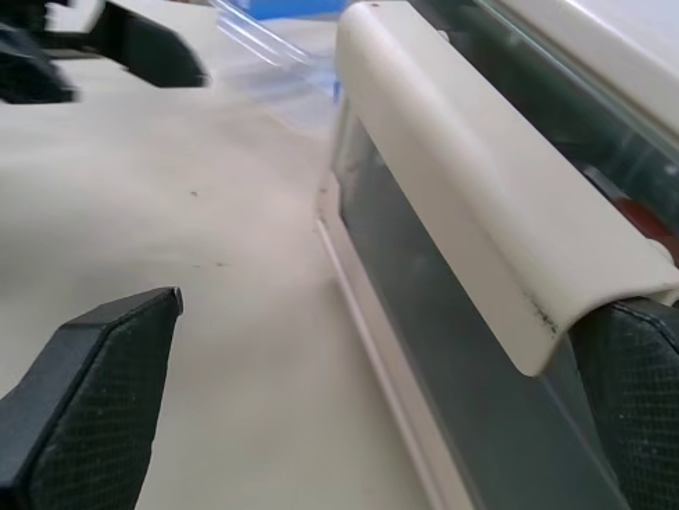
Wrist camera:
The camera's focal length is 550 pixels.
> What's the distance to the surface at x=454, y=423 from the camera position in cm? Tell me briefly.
Close to 19.2 centimeters.
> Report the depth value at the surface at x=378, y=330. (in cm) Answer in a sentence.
It's roughly 23.5 centimeters from the lens.
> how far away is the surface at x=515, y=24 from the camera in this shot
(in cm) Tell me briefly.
Approximately 14.9 centimeters.
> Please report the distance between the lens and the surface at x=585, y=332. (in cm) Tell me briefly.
Maybe 8.7 centimeters.
